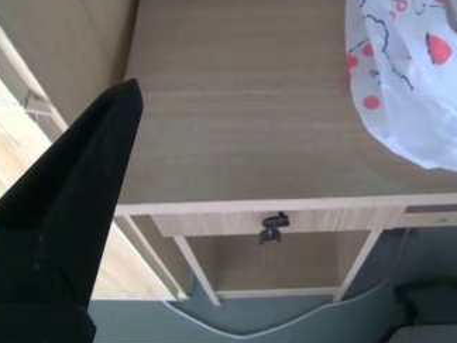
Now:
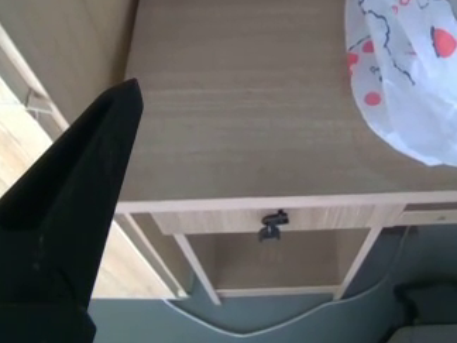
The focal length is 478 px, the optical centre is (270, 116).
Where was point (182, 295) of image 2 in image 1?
[182, 297]
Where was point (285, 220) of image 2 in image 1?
[286, 223]
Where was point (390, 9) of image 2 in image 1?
[387, 14]
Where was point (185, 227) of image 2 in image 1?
[185, 230]
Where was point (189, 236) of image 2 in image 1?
[189, 238]
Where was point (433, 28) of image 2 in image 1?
[429, 35]
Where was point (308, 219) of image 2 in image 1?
[308, 221]
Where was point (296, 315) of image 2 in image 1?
[296, 316]
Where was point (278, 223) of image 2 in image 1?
[279, 225]
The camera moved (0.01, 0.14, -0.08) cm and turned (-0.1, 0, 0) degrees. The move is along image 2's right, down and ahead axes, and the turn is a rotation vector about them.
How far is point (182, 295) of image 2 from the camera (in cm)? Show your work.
In image 1: (182, 297)
Lens distortion: small
Corrected for the turn = (182, 297) rotated by (0.1, 0, 0) degrees = (182, 296)
Parallax in y = 296 - 295 = 1 px, too small to triangulate
Depth by eye ≈ 103.9 cm
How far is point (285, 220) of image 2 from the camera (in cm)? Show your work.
In image 1: (286, 223)
Lens distortion: small
Corrected for the turn = (286, 223) rotated by (0.1, 0, 0) degrees = (286, 222)
Parallax in y = 222 - 220 = 2 px, too small to triangulate
Depth by eye ≈ 50.2 cm
